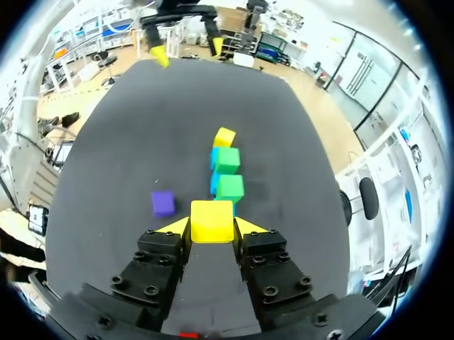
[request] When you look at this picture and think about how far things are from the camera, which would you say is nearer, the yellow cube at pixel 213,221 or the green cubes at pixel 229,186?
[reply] That would be the yellow cube.
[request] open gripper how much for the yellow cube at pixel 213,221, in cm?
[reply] About 2.8 cm across.
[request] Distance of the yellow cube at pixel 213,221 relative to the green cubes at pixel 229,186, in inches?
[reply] It's about 3.9 in.
